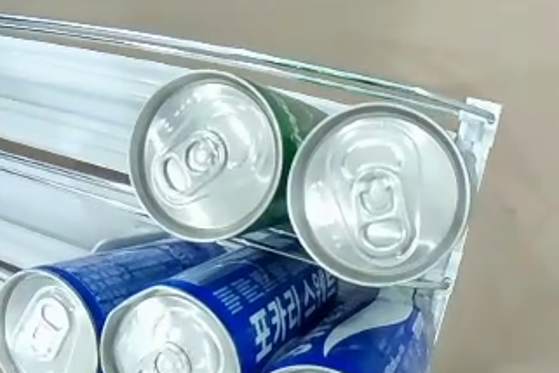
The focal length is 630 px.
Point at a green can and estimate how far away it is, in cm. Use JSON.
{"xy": [215, 143], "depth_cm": 18.3}
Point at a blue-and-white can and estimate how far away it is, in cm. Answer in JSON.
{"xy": [53, 309], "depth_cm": 20.4}
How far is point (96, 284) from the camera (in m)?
0.21
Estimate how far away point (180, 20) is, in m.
0.32
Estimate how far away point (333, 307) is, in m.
0.29
